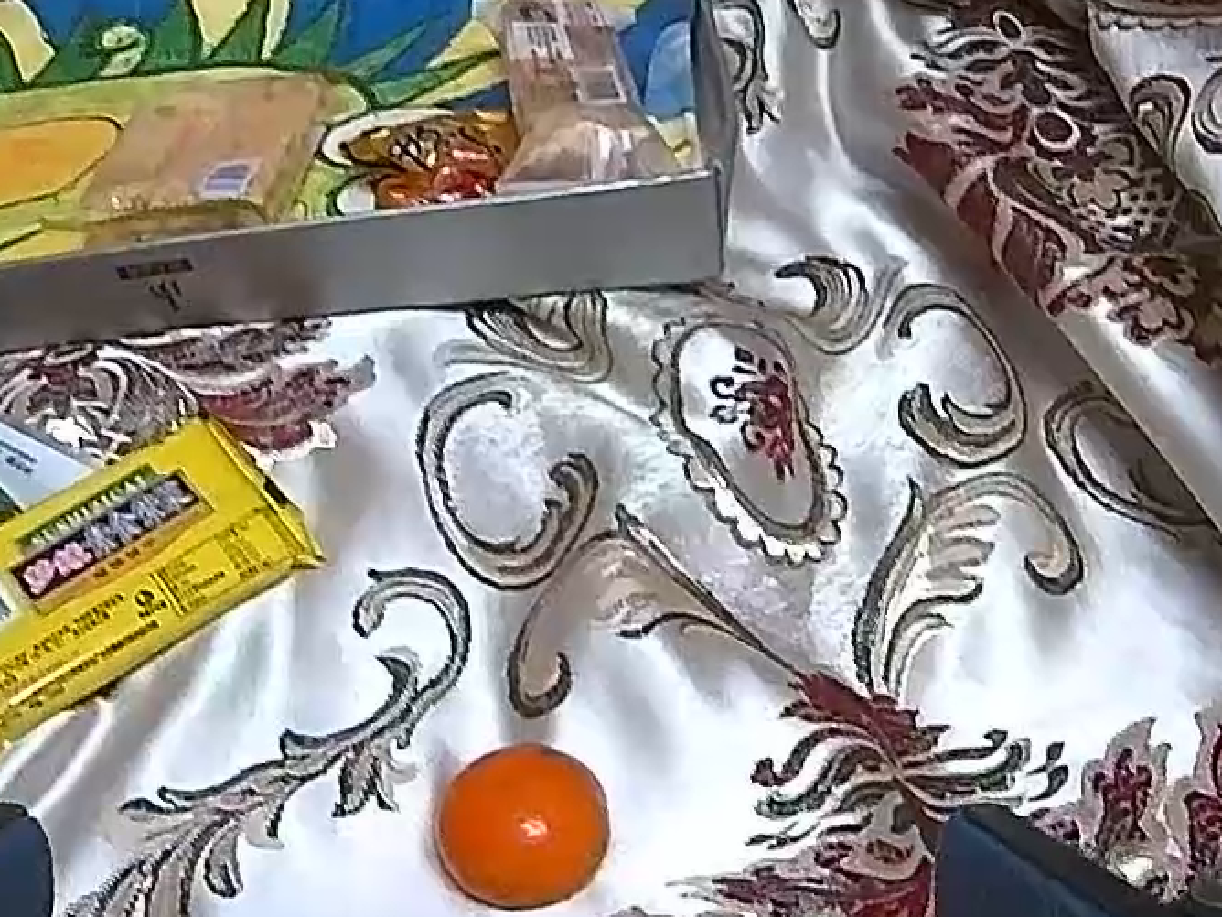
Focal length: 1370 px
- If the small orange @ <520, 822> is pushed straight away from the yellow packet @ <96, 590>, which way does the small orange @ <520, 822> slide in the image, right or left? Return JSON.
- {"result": "right"}
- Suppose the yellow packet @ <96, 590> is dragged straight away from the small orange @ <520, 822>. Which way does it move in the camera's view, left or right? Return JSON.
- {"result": "left"}
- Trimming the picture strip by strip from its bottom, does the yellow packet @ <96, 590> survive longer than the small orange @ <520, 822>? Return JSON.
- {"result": "yes"}
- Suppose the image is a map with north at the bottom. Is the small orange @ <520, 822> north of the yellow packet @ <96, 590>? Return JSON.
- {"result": "yes"}
